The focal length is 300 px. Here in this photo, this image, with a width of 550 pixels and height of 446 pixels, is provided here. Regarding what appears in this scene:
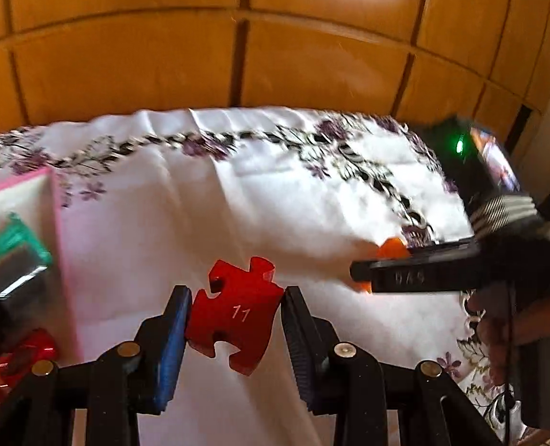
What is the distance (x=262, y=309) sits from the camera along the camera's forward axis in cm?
11.2

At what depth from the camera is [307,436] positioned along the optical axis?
0.148m

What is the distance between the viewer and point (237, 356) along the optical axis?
0.102 metres

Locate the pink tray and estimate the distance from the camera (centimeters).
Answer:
(58, 246), 16.7 centimeters

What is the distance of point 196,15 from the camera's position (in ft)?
1.161

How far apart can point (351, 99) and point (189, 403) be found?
0.595 meters

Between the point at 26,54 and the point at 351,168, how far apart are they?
1.719 feet

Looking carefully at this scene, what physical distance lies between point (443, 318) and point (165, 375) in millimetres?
257

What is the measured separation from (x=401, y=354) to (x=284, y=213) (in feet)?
0.565

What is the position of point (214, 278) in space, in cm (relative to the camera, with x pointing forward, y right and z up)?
(11.7, -2.4, -2.3)

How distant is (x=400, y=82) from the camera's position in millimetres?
571

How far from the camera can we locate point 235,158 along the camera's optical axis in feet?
1.119

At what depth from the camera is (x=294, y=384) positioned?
6.85 inches

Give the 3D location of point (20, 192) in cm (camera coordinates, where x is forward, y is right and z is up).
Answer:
(21.4, -25.5, 3.0)

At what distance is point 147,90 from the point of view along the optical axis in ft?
1.353

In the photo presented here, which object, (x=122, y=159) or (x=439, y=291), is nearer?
(x=439, y=291)

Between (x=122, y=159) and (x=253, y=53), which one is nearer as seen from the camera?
(x=122, y=159)

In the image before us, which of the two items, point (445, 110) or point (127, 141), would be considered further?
point (445, 110)
